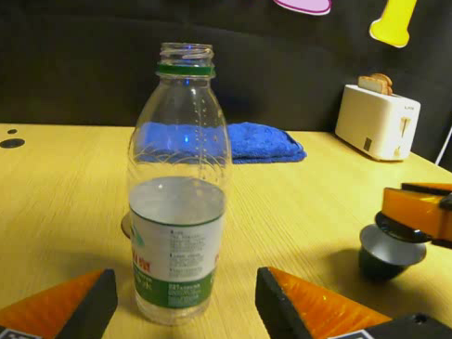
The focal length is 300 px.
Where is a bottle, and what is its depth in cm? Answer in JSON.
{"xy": [178, 149], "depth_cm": 14.8}
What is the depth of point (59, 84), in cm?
54.6
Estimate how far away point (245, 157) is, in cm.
53.0
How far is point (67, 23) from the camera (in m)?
0.477
